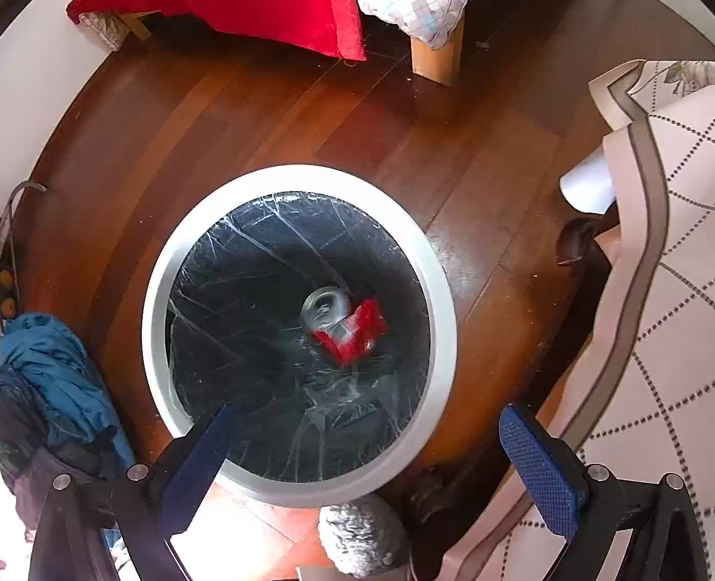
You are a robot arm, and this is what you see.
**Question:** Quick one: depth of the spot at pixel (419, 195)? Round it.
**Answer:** about 0.49 metres

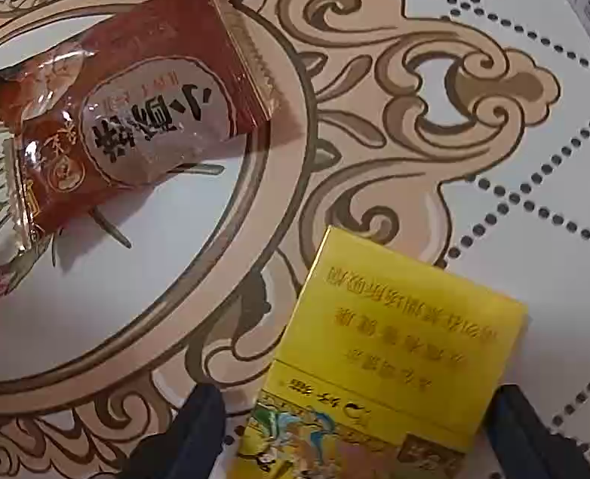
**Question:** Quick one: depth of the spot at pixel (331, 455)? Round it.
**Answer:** about 0.10 metres

